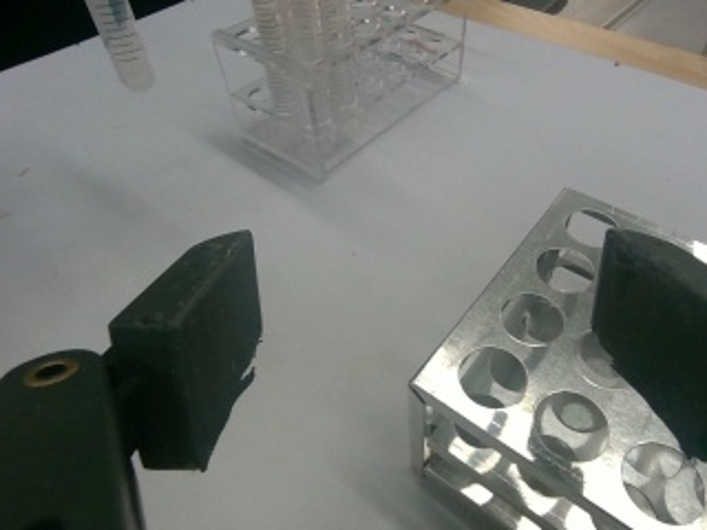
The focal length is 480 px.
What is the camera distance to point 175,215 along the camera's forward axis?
293mm

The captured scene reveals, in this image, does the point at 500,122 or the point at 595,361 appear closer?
the point at 595,361

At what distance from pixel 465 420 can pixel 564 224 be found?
0.267ft

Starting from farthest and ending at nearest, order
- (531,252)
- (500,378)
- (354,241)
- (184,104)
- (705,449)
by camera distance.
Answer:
(184,104) > (354,241) > (531,252) > (500,378) > (705,449)

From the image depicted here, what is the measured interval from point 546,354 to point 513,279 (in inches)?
1.10

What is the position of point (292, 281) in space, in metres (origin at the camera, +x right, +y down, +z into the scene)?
(-0.031, 0.009, 0.252)

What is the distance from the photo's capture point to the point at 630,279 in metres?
0.082

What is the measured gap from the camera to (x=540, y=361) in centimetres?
13.0

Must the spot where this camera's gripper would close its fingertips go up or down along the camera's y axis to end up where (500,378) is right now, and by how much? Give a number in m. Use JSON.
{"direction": "down", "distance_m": 0.026}

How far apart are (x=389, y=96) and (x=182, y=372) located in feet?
1.042

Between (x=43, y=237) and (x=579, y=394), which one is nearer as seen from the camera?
(x=579, y=394)

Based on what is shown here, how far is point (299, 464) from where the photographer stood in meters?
0.191

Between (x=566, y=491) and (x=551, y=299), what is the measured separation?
5.5cm

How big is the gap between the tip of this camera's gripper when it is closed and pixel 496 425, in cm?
4.1

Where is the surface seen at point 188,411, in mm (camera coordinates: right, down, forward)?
(-24, 22, 73)

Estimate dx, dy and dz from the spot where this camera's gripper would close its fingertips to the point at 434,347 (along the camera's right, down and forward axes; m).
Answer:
(0.019, 0.032, 0.108)

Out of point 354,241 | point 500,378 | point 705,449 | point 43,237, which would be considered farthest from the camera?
point 43,237

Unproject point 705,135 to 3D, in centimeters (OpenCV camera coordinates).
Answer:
(23.7, -8.7, 30.3)

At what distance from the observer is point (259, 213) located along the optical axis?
28.8 cm

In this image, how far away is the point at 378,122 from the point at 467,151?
0.065 metres

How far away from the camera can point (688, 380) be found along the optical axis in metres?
0.071

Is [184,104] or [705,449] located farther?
[184,104]

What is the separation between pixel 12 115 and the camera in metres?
0.378

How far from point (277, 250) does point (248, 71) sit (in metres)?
0.204

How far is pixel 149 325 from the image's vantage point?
0.230 feet

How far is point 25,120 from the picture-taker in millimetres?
373

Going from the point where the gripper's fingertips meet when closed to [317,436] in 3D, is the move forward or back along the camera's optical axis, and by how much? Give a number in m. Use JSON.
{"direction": "forward", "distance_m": 0.087}
